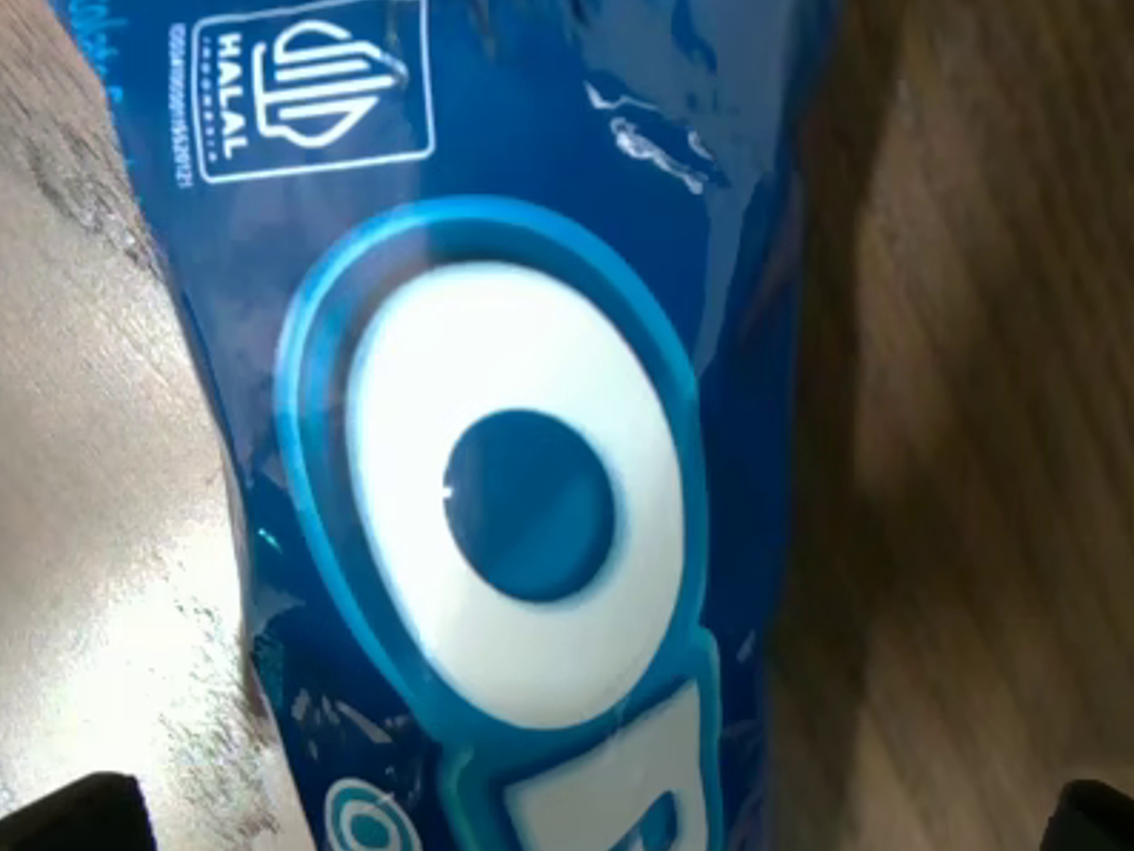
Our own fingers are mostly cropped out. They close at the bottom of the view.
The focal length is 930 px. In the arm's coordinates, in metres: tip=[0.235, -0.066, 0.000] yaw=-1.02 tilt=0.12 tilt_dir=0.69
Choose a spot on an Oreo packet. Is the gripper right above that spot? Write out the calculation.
Oreo packet: pixel (461, 178)
Where the gripper would land: (581, 752)
Error right in the picture: about -0.007 m
Error up in the picture: about 0.063 m
Picture right, in the arm's axes = (cos(yaw), sin(yaw)) = (cos(-1.02), sin(-1.02)) = (0.523, -0.852)
Picture up, in the arm's axes = (-sin(yaw), cos(yaw)) = (0.852, 0.523)
Move = error right * picture right + error up * picture up = -0.007 * (0.523, -0.852) + 0.063 * (0.852, 0.523) = (0.050, 0.039) m
New position = tip + move = (0.235, -0.066) + (0.050, 0.039) = (0.285, -0.027) m
Length of the move = sqrt(0.050^2 + 0.039^2) = 0.063 m
Lined up (within 0.02 m)? 0.063 >= 0.02, so no
